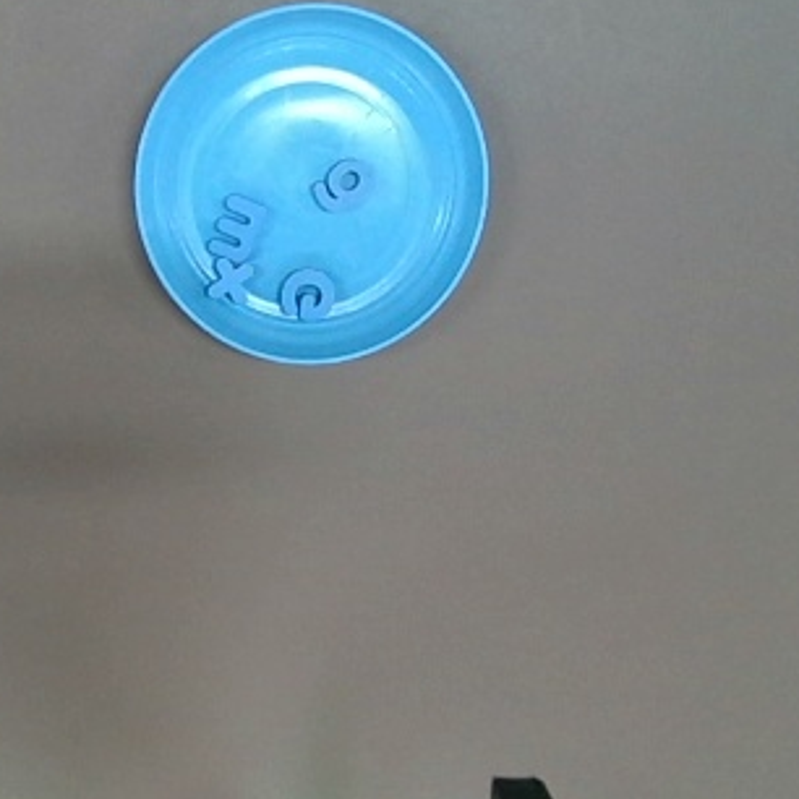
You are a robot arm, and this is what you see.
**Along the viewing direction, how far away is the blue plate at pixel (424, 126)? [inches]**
about 22.2 inches

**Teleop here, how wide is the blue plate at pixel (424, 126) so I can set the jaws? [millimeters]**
about 196 millimeters

